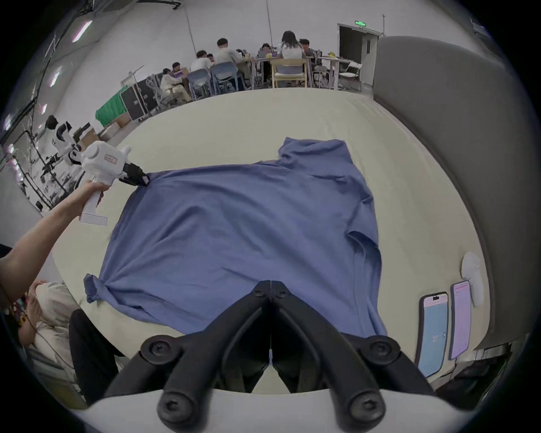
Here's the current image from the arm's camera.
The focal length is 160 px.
> What's the distance from my viewpoint to the point at (x=395, y=316)?
16.8 cm.
> Assess if the point at (x=164, y=113) is at a larger distance from the camera than the point at (x=376, y=251). Reply YES or NO.
YES.
> Tell me how far it is between the point at (x=255, y=259) and the point at (x=334, y=284).
12.4 cm.
> Give me the range from the camera to the point at (x=304, y=284).
21.3 cm.
